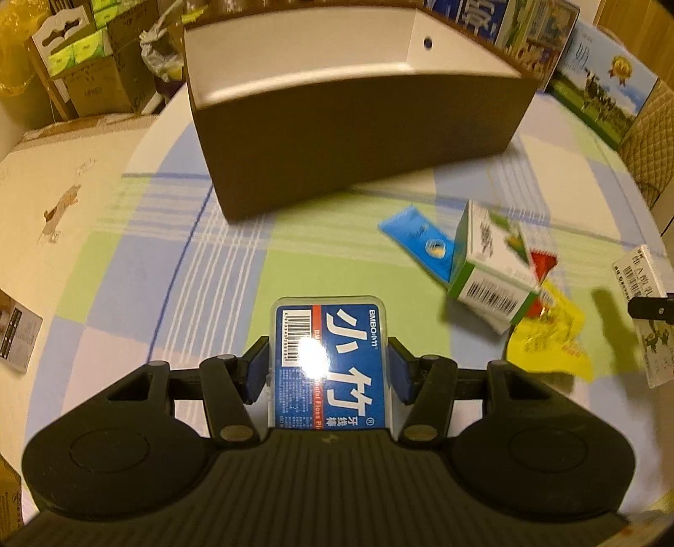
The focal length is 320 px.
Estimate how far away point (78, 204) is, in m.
0.614
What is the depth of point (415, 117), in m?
0.232
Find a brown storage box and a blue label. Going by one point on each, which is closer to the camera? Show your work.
Brown storage box: at (312, 99), depth ≈ 18.4 cm
Blue label: at (328, 363), depth ≈ 12.8 cm
Compare the depths: 12.8 < 18.4
Closer: blue label
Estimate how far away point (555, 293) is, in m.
0.237
